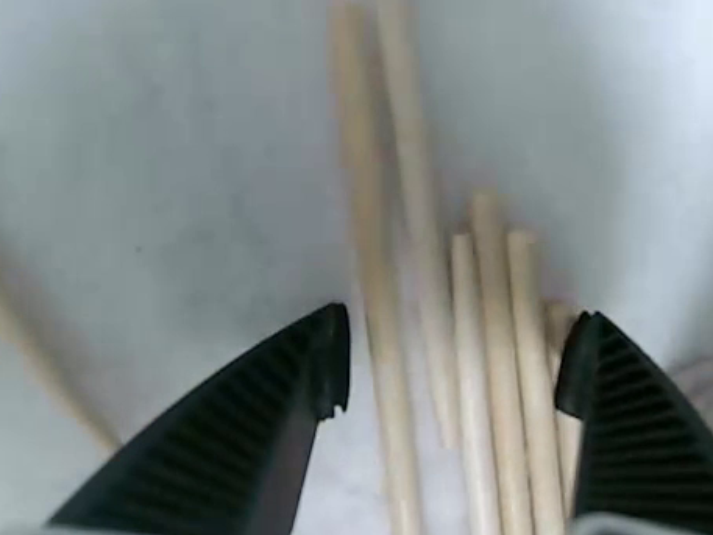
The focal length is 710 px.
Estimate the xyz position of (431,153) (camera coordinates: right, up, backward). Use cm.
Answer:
(1.4, 2.1, -13.1)

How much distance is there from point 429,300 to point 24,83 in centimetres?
8.0

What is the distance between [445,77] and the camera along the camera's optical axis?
0.127 meters

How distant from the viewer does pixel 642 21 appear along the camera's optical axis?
0.428 feet

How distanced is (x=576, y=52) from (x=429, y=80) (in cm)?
2.8

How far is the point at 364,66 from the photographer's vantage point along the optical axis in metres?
0.123

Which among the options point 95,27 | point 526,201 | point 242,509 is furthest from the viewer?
point 526,201

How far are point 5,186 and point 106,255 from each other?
0.78 inches

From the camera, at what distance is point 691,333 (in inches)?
5.91

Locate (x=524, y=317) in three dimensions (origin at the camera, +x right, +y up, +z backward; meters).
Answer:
(0.033, -0.010, -0.140)

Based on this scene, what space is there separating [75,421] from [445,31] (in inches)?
3.85

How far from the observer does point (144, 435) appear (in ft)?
0.327

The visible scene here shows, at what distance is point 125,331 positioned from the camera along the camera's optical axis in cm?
13.0

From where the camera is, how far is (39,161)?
12.0 centimetres

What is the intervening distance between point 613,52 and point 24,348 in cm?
12.0

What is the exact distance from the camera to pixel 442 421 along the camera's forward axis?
14.5 centimetres

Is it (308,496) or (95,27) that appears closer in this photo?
(95,27)

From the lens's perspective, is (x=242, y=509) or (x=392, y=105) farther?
(x=392, y=105)

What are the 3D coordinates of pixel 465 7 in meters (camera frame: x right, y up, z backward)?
(0.019, 0.046, -0.124)

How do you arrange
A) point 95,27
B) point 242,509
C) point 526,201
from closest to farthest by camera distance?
1. point 242,509
2. point 95,27
3. point 526,201

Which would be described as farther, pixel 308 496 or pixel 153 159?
pixel 308 496

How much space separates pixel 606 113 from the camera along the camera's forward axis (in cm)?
13.4
